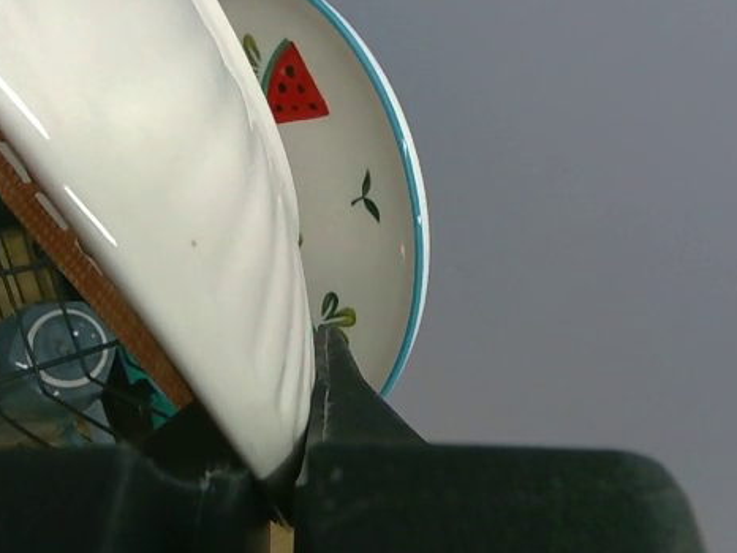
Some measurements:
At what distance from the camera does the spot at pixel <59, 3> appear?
6.8 cm.
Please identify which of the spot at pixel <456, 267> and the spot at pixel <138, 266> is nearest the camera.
The spot at pixel <138, 266>.
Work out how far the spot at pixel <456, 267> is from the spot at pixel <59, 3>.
49.0 cm.
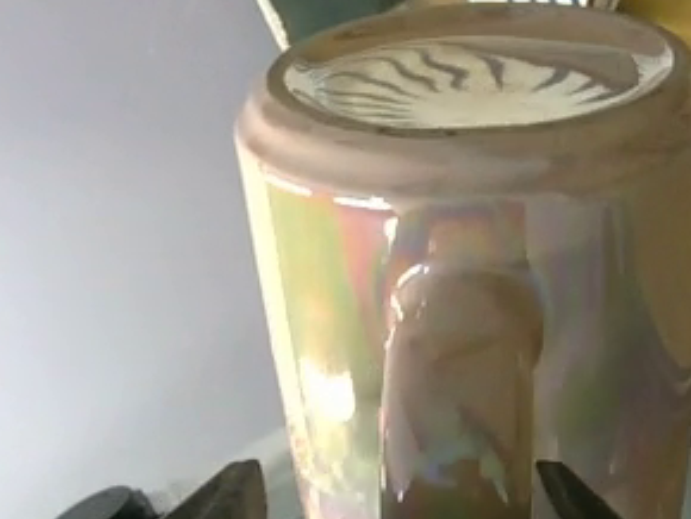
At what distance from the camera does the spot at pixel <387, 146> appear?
12.8 cm.
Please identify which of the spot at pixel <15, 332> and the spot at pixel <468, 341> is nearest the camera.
The spot at pixel <468, 341>.
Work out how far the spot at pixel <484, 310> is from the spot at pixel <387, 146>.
2.6 cm.
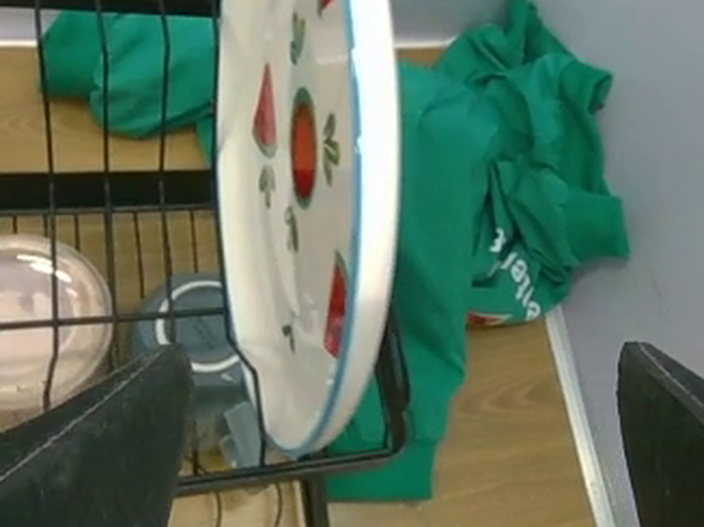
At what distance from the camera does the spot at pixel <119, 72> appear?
55.9 cm.
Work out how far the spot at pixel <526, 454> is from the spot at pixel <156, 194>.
30.4 cm.
